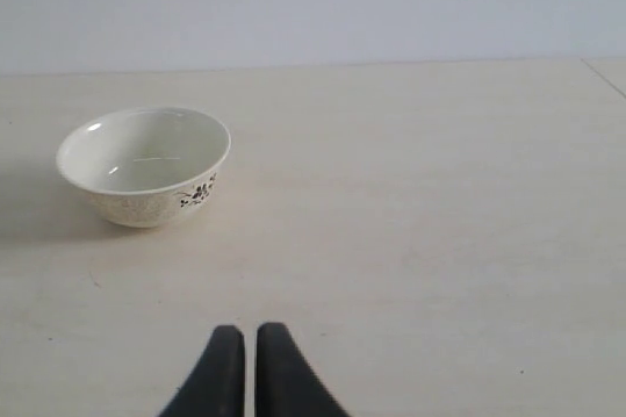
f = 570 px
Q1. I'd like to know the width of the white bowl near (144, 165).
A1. About 11.0 centimetres, judging by the image.

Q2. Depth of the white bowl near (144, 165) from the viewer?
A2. 47.2 centimetres from the camera.

